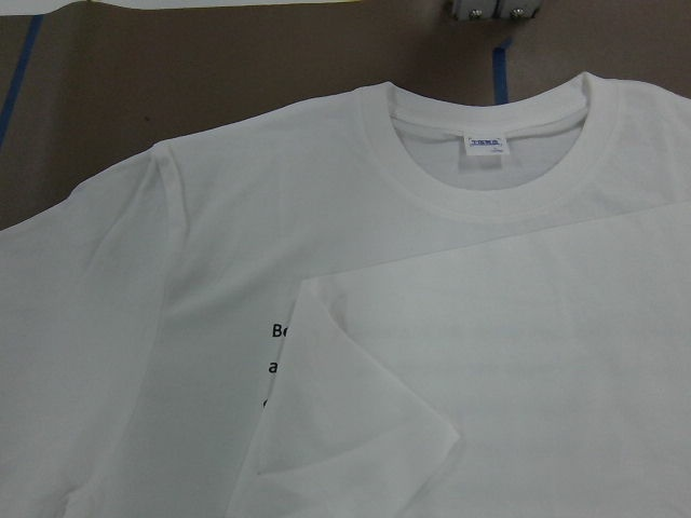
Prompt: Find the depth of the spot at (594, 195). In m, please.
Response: 0.348 m

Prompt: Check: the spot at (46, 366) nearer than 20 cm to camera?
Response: no

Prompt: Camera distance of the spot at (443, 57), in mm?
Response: 400 mm

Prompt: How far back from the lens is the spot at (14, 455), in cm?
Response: 30.7 cm

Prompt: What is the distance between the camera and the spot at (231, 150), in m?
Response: 0.380 m

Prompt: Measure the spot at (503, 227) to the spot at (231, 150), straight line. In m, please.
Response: 0.208 m

